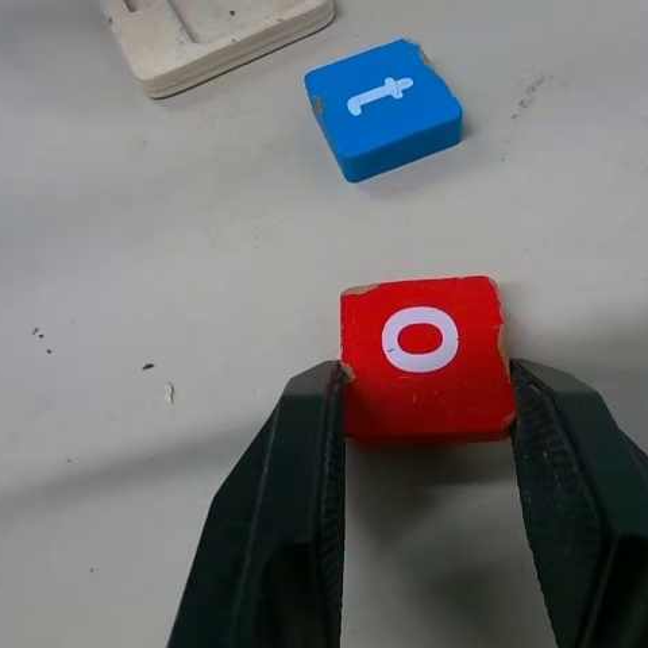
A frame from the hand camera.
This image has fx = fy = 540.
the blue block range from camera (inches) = 4.8
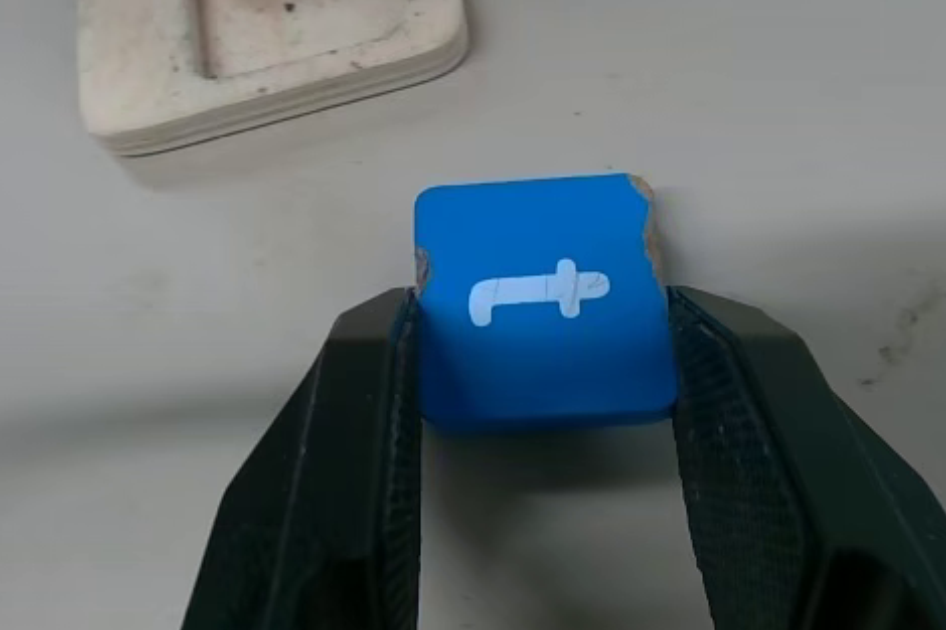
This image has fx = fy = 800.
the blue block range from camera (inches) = 3.6
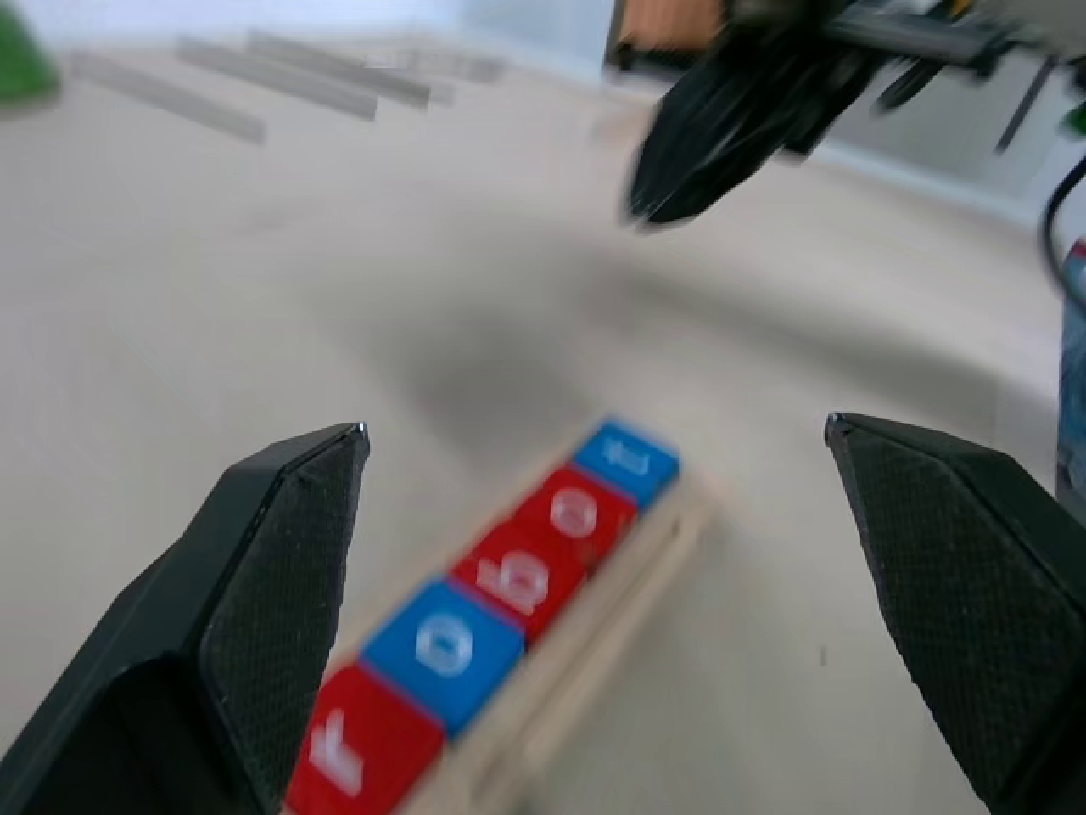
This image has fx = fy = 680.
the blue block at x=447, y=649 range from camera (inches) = 6.4
